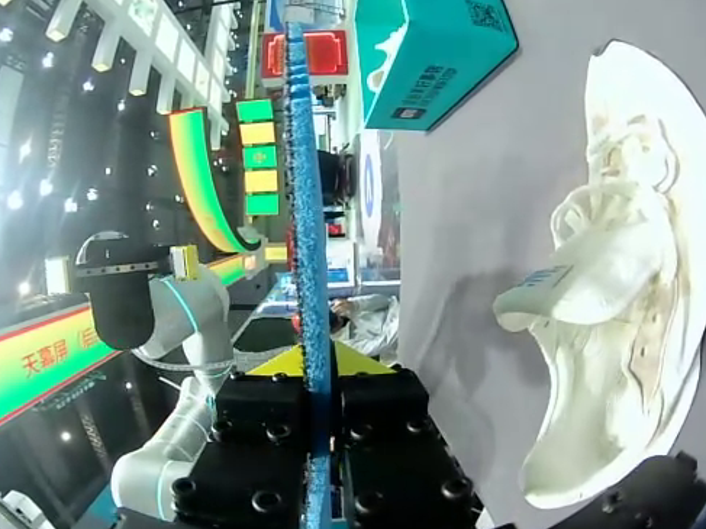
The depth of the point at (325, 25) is 5.84 m.
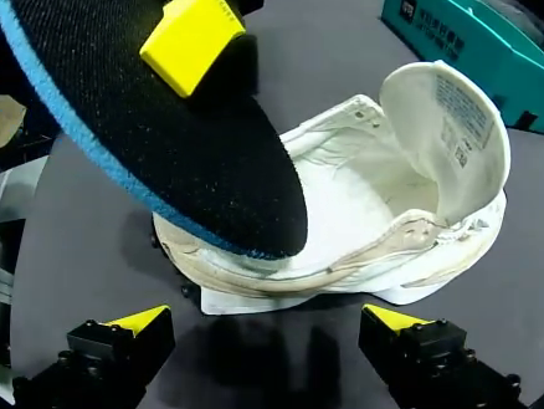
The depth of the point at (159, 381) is 0.16 m.
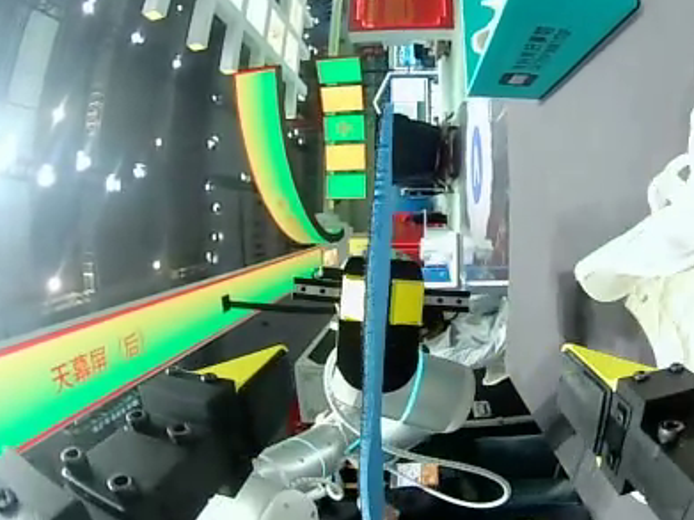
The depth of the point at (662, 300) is 0.15 m.
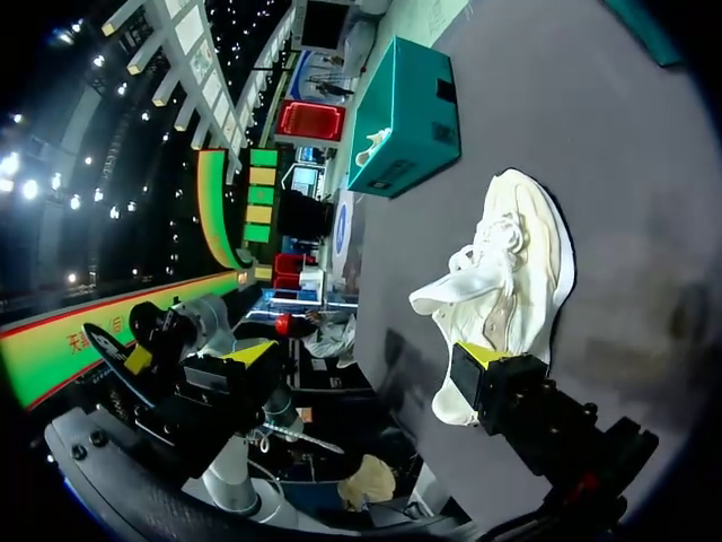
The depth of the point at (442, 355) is 0.39 m.
